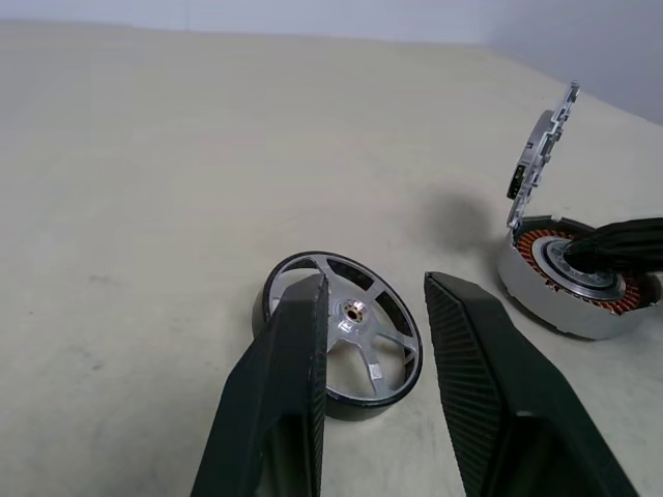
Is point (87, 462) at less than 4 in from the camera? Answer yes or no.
No.
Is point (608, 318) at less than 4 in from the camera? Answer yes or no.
No.
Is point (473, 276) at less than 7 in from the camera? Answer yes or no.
No.
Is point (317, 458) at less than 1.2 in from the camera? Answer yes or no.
No.
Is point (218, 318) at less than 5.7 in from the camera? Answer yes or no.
No.
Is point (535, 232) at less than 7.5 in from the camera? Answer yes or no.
No.
